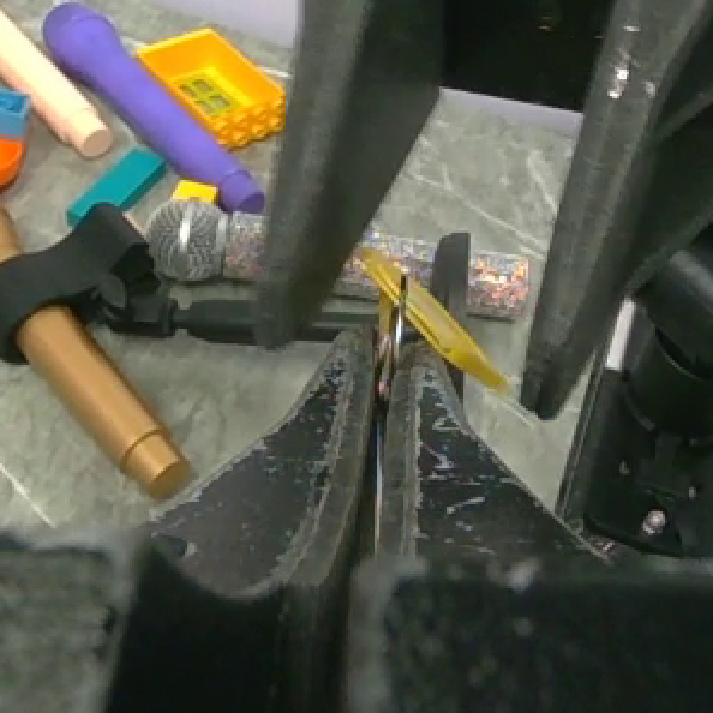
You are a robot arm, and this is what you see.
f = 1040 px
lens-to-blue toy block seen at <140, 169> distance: 68.3 centimeters
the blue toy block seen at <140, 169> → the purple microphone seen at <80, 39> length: 12.3 centimeters
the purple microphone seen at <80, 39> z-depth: 73.5 centimeters
